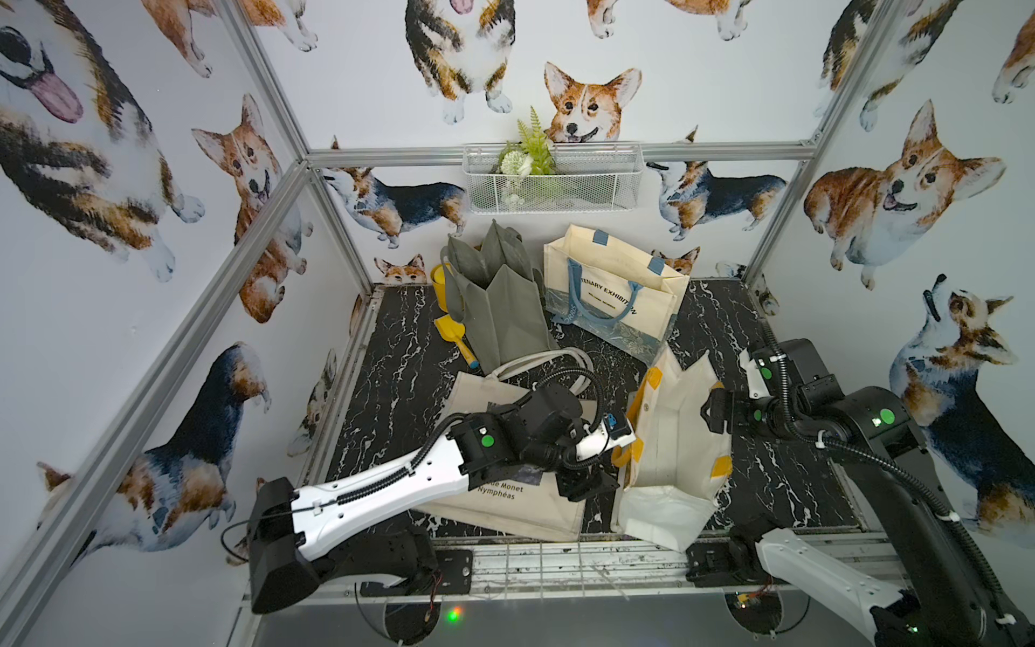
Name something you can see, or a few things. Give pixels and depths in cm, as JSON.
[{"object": "white wire mesh basket", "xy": [586, 177], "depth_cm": 86.0}, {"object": "artificial green fern plant", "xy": [531, 155], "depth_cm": 83.4}]
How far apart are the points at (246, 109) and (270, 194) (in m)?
0.159
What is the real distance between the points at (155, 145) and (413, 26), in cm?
47.5
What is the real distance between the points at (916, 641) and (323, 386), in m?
1.137
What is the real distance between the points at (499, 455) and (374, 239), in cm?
86.7
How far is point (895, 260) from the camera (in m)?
0.783
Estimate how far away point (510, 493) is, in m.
0.829
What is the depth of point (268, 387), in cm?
79.8
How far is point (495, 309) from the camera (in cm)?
86.0
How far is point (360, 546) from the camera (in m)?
0.538
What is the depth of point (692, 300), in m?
1.203
